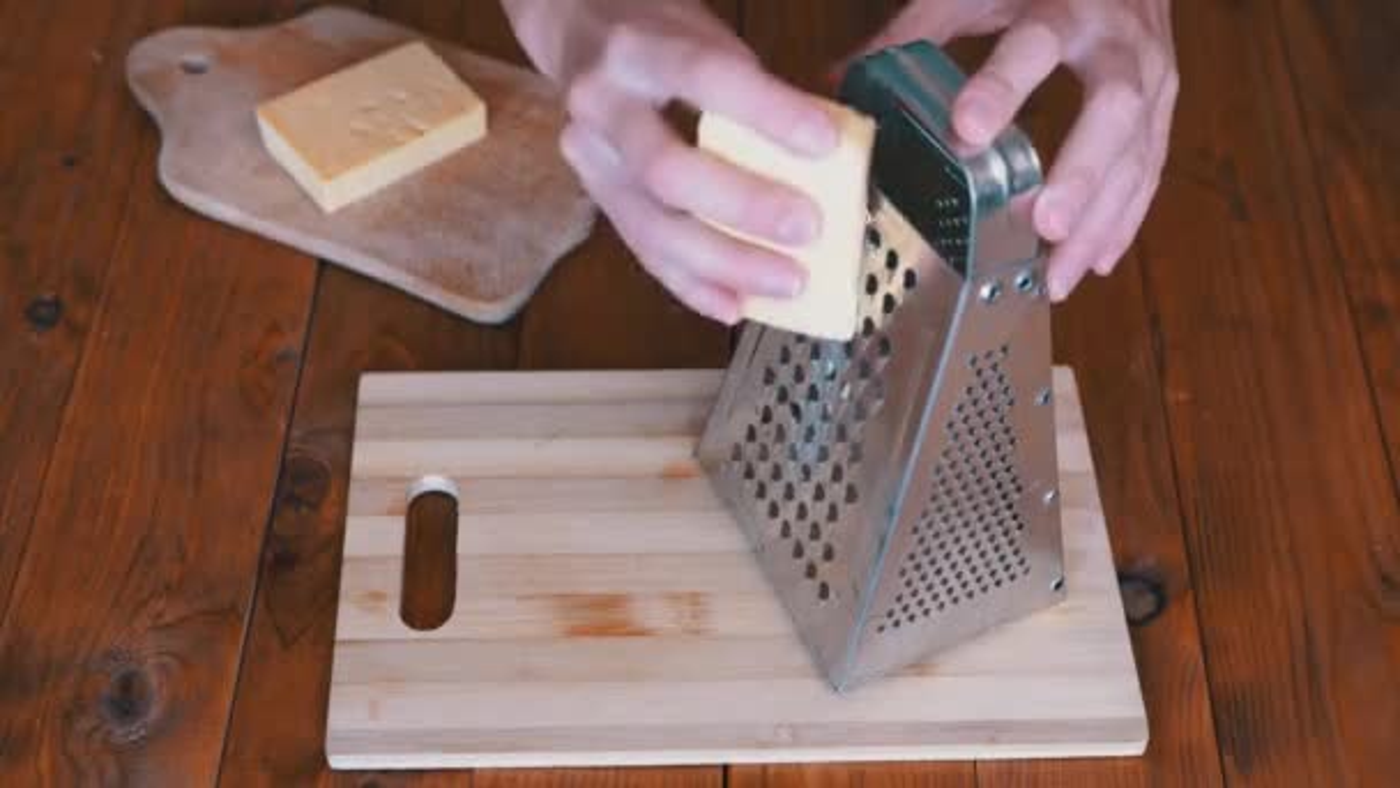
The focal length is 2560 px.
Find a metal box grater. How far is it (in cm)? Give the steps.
Position in the image: (908, 404)
Edges: (871, 676), (949, 63)
Span in pixels = √((949 - 871)² + (676 - 63)²) = 618 px
Real span ≈ 20.6 cm
Distance = focal length × real span / span in pixels = 2560 × 20.6 / 618 = 85.3 cm
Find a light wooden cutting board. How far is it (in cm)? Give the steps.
Position in the image: (659, 604)
Edges: (348, 549), (1136, 687)
Span in pixels = √((1136 - 348)² + (687 - 549)²) = 800 px
Real span ≈ 28.1 cm
Distance = focal length × real span / span in pixels = 2560 × 28.1 / 800 = 89.9 cm
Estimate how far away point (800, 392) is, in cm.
88.8
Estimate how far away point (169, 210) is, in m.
1.06
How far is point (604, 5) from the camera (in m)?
0.86
